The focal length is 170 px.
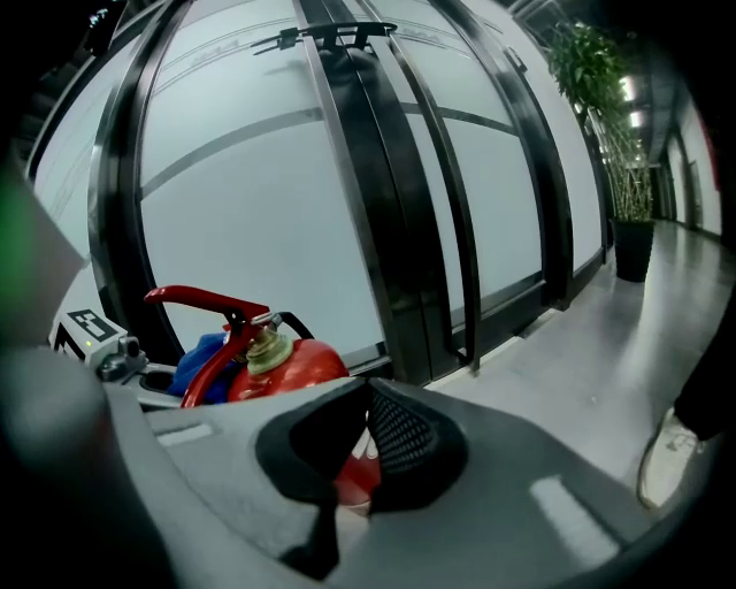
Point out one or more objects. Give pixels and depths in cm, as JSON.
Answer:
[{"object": "fire extinguisher", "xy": [289, 369], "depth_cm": 13.8}]

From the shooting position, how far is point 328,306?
0.422 m

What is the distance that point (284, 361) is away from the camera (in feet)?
0.469

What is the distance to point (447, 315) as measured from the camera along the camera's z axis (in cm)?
49.4

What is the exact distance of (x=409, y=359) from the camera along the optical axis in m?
0.492

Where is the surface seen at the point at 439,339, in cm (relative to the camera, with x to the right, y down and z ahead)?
(21.9, 14.6, 50.4)

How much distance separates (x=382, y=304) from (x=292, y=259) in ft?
0.757

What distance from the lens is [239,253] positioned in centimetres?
34.9

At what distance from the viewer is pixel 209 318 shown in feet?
1.176

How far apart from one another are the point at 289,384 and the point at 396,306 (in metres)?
0.350

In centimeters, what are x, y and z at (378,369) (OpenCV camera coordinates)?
(2.9, 22.5, 48.0)

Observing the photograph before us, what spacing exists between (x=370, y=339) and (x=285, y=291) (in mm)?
255

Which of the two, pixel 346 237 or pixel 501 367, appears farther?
pixel 501 367

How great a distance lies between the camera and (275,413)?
0.056 meters

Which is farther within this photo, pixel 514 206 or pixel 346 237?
pixel 514 206

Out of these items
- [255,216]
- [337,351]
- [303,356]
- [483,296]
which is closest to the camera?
[303,356]

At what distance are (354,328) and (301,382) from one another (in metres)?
0.317

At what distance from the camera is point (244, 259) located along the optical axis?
35.4cm
